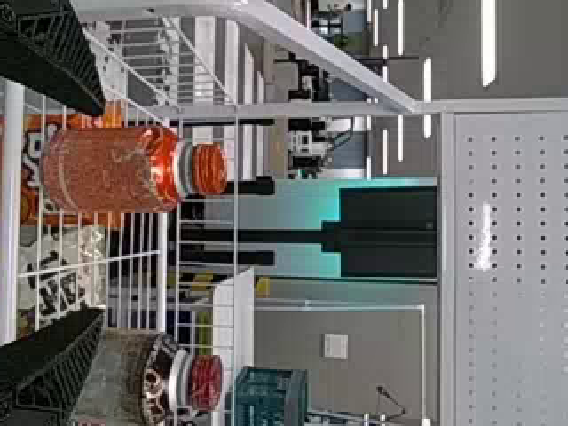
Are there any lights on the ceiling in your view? Yes, several
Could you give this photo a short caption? Bottles on a white wire rack, seen sideways
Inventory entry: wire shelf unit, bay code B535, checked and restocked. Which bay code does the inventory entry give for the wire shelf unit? B535
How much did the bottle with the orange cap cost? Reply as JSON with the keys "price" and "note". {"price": null, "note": "I can't tell the price from the photo"}
Where along the depth axis is the orange bottle at pixel (112, 167), counting from the camera? Tell me briefly. About 25.8 centimeters from the camera.
